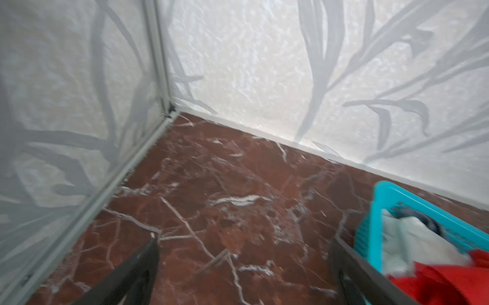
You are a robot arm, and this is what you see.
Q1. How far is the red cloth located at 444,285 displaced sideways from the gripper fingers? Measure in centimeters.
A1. Right by 21.4 cm.

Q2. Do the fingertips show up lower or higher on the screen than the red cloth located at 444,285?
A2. Higher.

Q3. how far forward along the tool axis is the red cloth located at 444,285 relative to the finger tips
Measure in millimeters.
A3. 39 mm.

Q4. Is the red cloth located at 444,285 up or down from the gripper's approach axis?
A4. Down.

